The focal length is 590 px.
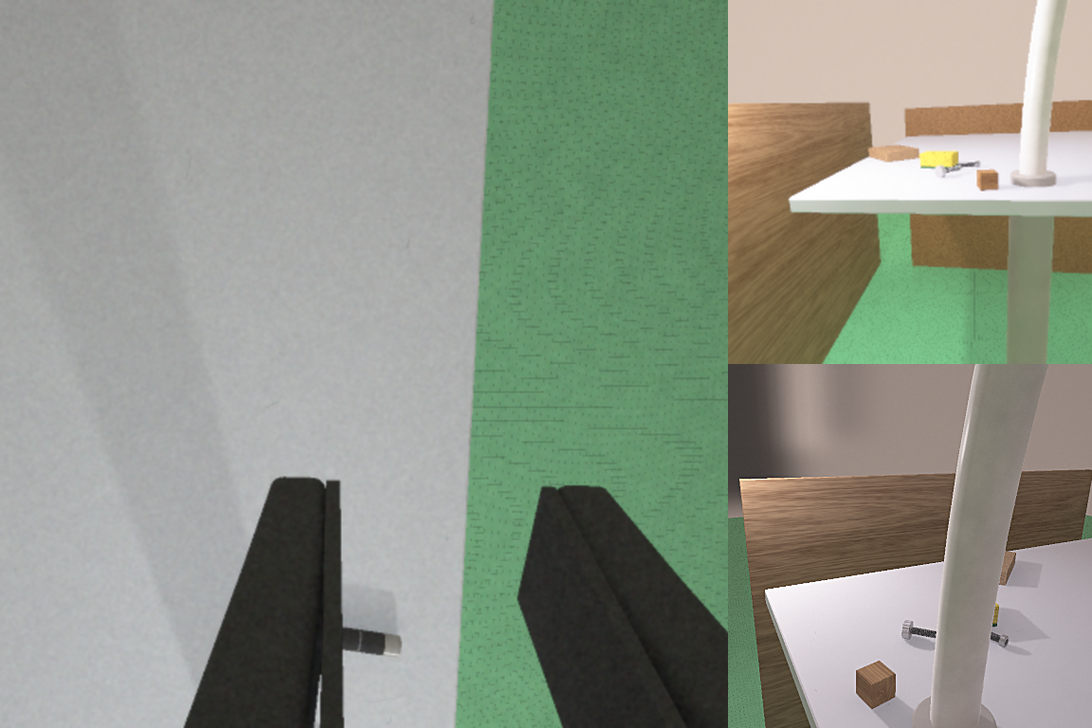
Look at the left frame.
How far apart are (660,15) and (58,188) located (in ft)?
4.141

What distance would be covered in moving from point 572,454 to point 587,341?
9.29 inches

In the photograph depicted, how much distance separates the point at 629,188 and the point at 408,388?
1.028 meters

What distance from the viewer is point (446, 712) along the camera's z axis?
1.427 ft

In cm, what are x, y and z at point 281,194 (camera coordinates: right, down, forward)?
(-5.2, -10.6, 36.9)

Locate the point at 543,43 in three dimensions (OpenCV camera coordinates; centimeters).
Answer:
(33.9, -60.9, 115.8)

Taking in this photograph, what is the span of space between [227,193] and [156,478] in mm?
188

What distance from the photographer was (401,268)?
1.271ft

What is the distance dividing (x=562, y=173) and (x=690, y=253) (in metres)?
0.321

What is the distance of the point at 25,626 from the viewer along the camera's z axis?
0.376 m

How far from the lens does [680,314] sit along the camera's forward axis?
1279 millimetres

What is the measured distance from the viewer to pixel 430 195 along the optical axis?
384mm

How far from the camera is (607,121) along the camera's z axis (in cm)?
119.9

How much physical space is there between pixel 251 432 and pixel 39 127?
0.738 feet

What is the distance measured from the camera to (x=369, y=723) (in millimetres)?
426

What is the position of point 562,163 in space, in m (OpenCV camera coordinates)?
(0.384, -0.393, 1.195)

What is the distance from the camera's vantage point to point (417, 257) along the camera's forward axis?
1.274 feet

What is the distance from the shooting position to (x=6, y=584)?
0.370 m
